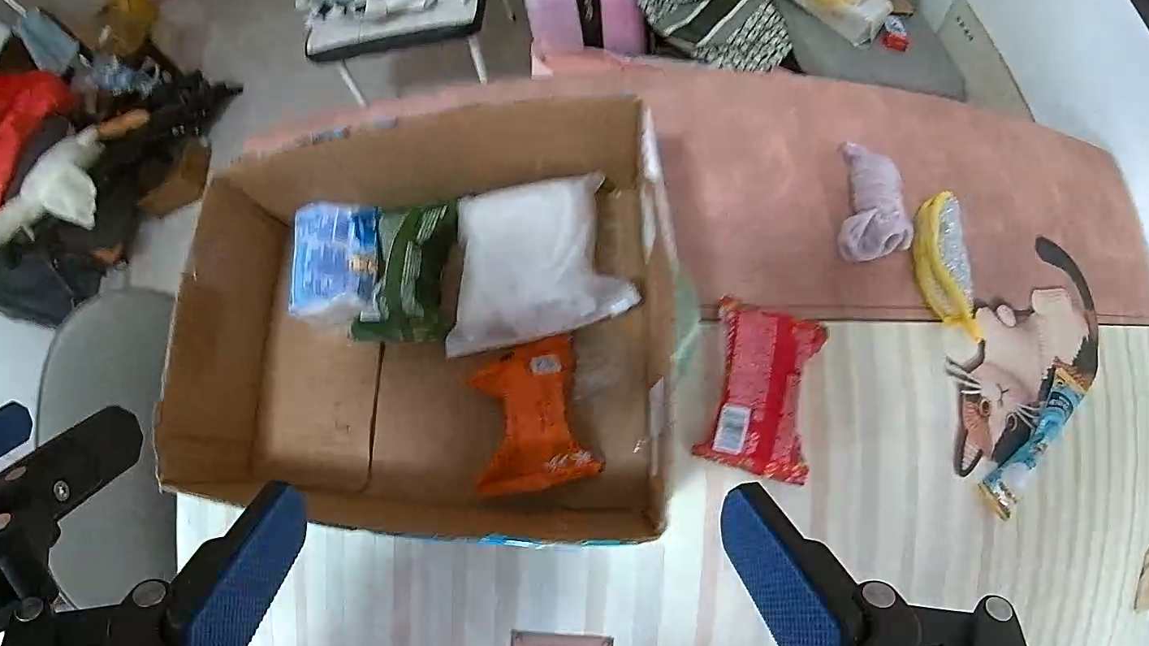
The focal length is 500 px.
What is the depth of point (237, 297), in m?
0.384
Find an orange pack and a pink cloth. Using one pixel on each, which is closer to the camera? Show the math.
Orange pack: pixel (537, 417), depth ≈ 30.8 cm
Pink cloth: pixel (776, 165), depth ≈ 36.4 cm
Compare the depths: 30.8 < 36.4
Closer to the camera: orange pack
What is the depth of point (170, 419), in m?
0.307
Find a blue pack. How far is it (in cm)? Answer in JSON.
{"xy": [334, 262], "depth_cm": 38.4}
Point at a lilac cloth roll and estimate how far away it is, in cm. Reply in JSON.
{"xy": [874, 205], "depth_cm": 30.2}
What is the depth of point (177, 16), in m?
2.071
